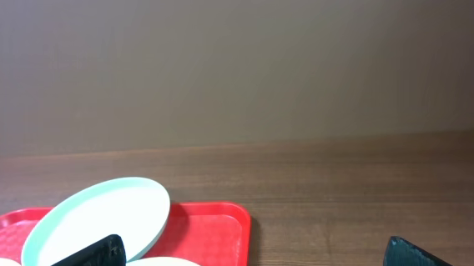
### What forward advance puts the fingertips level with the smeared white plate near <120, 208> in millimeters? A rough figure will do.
266

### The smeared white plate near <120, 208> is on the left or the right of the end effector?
left

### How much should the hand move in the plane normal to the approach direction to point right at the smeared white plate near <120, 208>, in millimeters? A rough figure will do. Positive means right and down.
-208, 184

